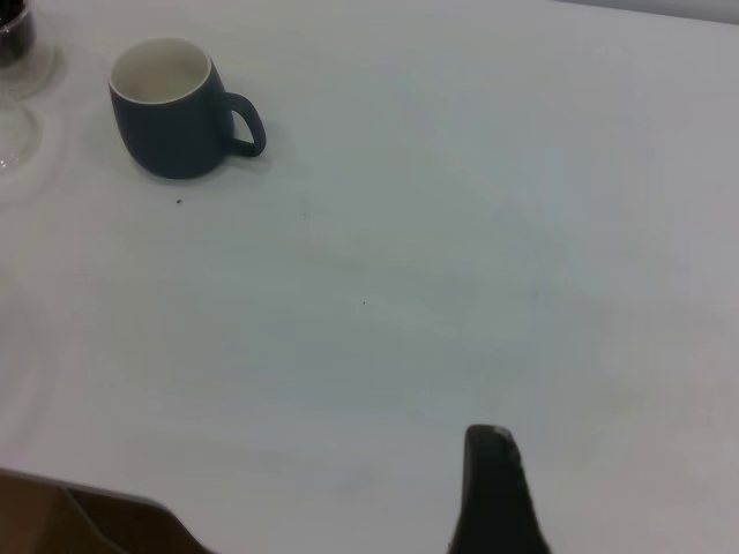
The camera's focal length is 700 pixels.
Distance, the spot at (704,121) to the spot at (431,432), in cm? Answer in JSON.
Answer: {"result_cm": 39.3}
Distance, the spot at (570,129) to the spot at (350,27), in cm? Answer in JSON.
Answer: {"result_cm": 24.7}
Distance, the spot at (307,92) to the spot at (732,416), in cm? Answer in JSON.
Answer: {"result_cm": 44.7}
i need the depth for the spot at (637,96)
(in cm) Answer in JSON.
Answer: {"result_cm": 65.9}
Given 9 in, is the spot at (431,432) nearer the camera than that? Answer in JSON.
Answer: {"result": false}
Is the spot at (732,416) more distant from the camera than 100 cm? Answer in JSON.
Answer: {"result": false}
